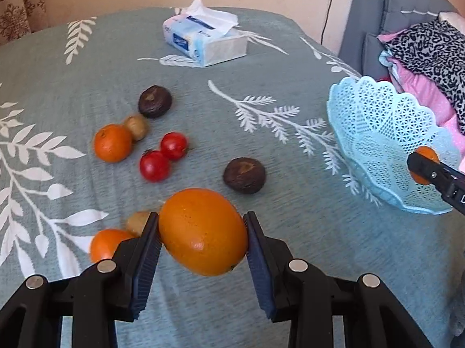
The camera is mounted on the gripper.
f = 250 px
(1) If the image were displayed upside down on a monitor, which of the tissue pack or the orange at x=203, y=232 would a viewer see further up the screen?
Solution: The orange.
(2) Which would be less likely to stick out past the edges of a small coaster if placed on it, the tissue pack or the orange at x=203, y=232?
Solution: The orange.
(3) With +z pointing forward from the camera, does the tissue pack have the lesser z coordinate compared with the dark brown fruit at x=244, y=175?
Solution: No.
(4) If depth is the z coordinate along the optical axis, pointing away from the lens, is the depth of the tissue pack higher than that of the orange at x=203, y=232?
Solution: Yes.
